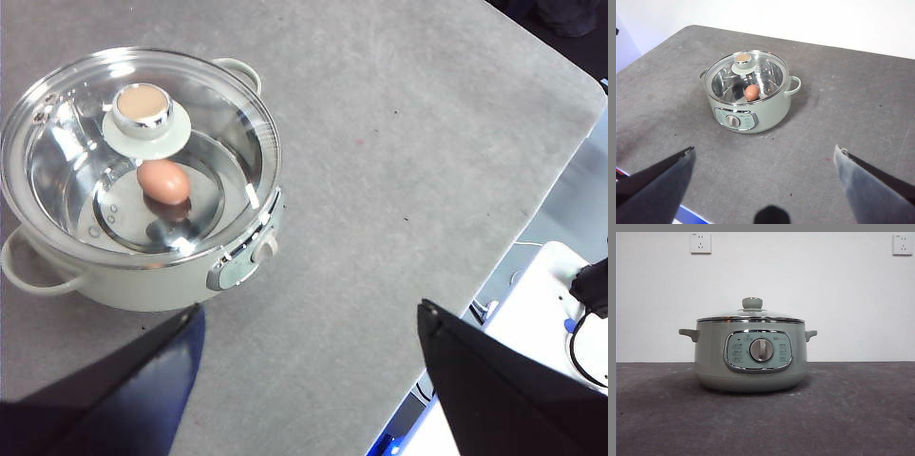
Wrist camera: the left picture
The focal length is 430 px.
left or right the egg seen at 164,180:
left
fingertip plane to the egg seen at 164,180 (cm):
31.2
